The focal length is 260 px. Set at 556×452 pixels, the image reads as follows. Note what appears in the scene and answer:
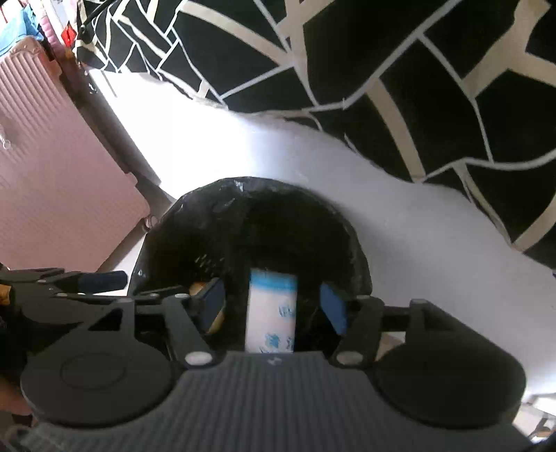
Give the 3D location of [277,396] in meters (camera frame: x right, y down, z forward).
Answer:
(0.000, 0.036, 0.044)

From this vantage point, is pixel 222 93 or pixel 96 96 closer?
pixel 222 93

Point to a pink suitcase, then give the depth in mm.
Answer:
(59, 174), 511 mm

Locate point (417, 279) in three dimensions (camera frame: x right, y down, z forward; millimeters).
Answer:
(166, 68, 266)

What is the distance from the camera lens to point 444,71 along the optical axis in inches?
3.11

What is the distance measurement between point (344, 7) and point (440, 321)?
5.01 inches

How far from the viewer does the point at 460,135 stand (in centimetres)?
9.7

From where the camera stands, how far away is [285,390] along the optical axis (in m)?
0.046

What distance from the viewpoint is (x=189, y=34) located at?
0.146 m

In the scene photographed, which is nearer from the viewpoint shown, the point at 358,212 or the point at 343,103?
the point at 343,103

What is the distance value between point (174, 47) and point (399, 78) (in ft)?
0.580

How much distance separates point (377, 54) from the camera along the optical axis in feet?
0.298

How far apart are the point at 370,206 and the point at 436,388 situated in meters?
0.215

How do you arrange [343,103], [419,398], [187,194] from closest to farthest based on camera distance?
1. [419,398]
2. [343,103]
3. [187,194]

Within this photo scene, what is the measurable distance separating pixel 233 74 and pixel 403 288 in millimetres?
303

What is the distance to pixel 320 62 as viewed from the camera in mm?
113

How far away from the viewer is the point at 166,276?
333 mm

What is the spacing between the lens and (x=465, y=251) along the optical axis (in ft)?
0.605
